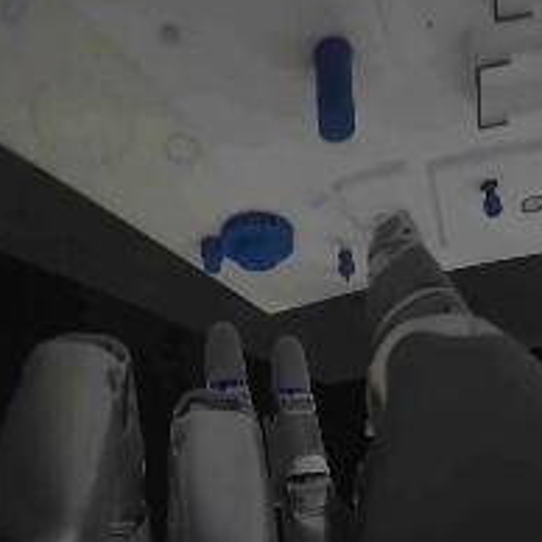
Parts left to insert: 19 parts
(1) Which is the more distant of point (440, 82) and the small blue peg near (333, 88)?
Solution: point (440, 82)
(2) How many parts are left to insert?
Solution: 19 parts
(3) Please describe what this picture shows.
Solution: Grey robotic fingers reach towards a pale board that holds several blue parts, including a cylinder, a ridged round piece and small pegs.
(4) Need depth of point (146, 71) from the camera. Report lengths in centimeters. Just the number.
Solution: 17.7
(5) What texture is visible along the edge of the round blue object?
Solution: Ridges or notches
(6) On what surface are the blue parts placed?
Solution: A pale, flat board with recesses
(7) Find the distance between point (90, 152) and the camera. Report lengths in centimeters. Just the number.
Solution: 23.4
